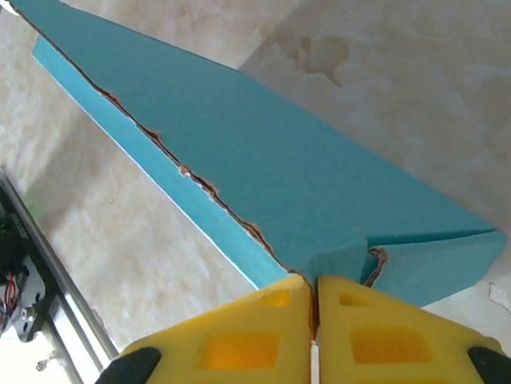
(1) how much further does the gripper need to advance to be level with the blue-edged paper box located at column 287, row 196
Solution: 1.3 in
